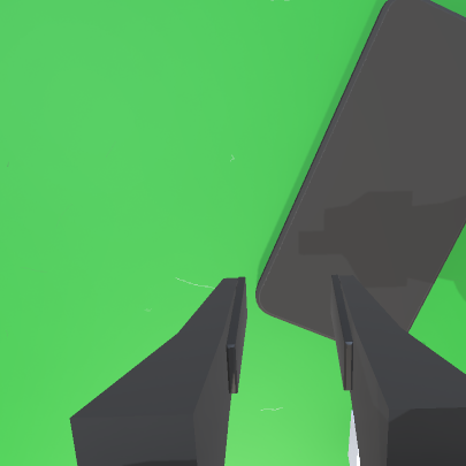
the point at column 43, row 2 left-right offset from the gripper axis: Left by 4 inches.
distance from camera to the point at column 342, row 105: 9 inches.
the phone located at column 399, row 163 lateral position vs fingertips: Right by 2 inches.
the phone located at column 399, row 163 offset from the jaw tips along pointing direction: 3 inches.
the point at column 43, row 2 along-axis offset from fingertips: 4 inches.
